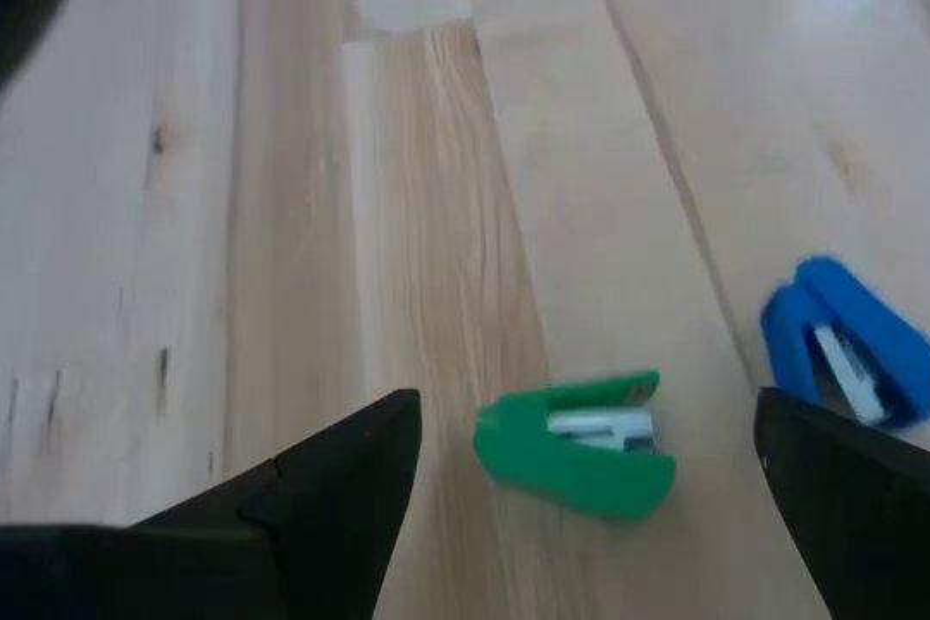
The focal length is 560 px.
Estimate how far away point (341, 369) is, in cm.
13.3
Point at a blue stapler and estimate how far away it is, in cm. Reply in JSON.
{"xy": [853, 345], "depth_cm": 11.4}
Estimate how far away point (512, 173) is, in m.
0.155
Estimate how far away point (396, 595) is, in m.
0.113
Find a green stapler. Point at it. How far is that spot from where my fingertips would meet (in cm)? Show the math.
Where the fingertips would meet: at (592, 413), depth ≈ 11.0 cm
Green stapler: at (576, 445), depth ≈ 10.8 cm
Ahead = object depth − fingertip depth = 10.8 − 11.0 = -0.2 cm
Right of the fingertips ≈ -0.3 cm
Down from the fingertips ≈ 0.6 cm
Straight-line distance = √(ahead² + right² + down²) = √((-0.2)² + (-0.3)² + 0.6²) = 0.7 cm
